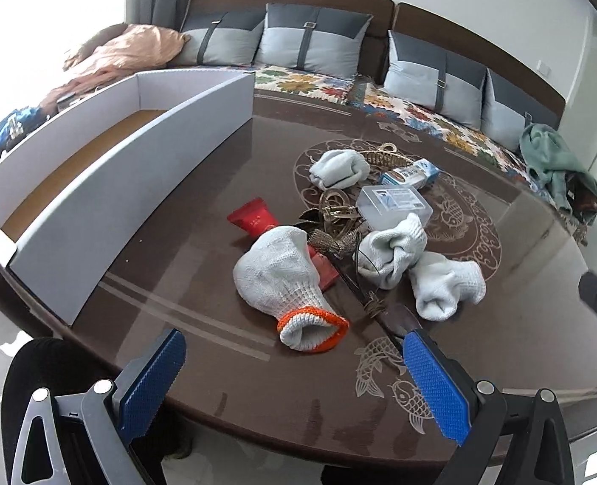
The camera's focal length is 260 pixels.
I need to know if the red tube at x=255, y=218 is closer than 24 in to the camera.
yes
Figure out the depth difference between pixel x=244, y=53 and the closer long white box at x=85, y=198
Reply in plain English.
That's about 38.0 in.
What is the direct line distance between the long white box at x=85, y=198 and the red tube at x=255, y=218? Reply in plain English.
Estimated: 6.6 in.
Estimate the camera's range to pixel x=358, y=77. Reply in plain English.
It's roughly 45.2 in from the lens.
